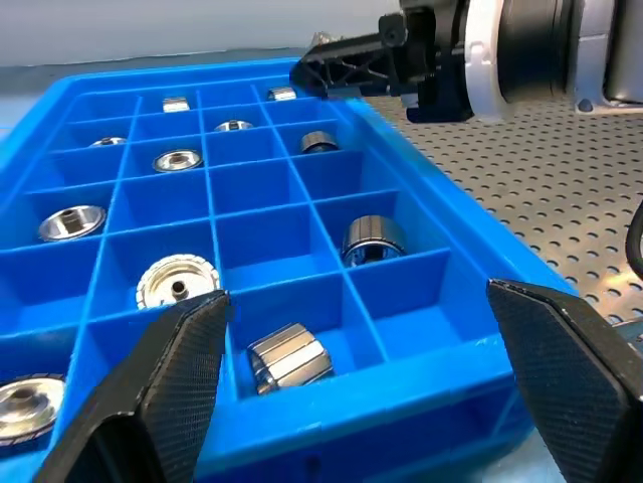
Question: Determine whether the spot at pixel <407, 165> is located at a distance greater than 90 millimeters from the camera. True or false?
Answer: true

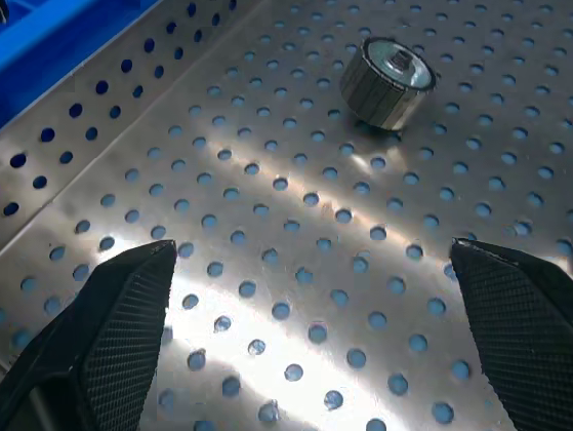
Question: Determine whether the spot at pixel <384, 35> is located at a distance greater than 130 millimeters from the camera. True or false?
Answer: true

